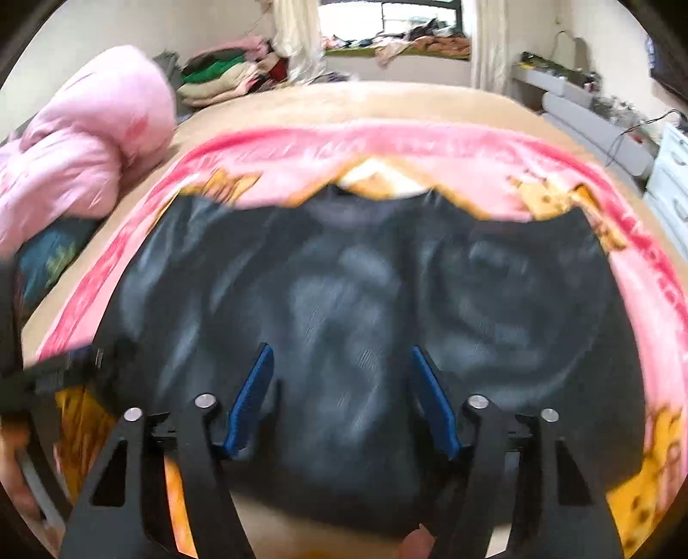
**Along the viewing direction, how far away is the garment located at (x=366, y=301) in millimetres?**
The camera's distance to the garment located at (x=366, y=301) comes out to 160mm.

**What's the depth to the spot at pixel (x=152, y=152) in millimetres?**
From the lens, the spot at pixel (x=152, y=152) is about 575mm away.

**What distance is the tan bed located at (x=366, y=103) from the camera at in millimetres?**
In this image, the depth of the tan bed located at (x=366, y=103) is roughly 724mm.

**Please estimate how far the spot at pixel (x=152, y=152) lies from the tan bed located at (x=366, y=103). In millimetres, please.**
Measured in 3D, the distance from the spot at pixel (x=152, y=152) to the tan bed located at (x=366, y=103) is 697mm.

